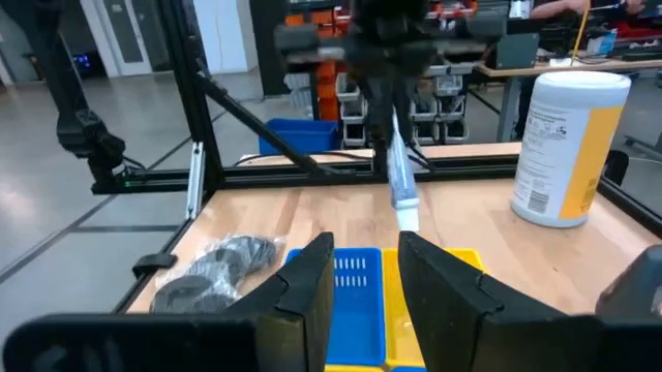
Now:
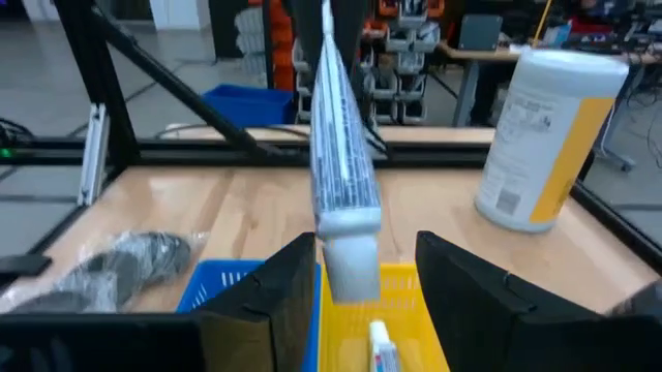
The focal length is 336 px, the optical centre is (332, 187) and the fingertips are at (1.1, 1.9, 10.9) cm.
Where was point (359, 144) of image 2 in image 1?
[403, 160]
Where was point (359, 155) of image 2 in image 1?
[402, 169]
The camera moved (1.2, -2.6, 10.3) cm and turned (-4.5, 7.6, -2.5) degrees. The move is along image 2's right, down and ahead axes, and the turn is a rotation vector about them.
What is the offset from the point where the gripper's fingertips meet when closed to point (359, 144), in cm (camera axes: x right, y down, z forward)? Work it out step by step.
Match in image 1: (403, 160)
Lens distortion: small
Without the rotation = (403, 160) rotated by (4.5, -7.6, 2.5) degrees = (360, 136)
Parallax in y = 136 - 144 = -8 px, too small to triangulate
Estimated depth: about 10.2 cm
Right of the camera = (x - centre x) * depth / focal length = (359 - 332) * 10.2 / 336 = 0.8 cm
Down from the camera = (y - centre y) * depth / focal length = (144 - 187) * 10.2 / 336 = -1.3 cm
From the fingertips = (right, down, depth) - fingertips = (0.8, -1.3, 10.2) - (1.1, 1.9, 10.9) = (-0.3, -3.2, -0.7) cm
Would the fingertips close on that exact spot? no
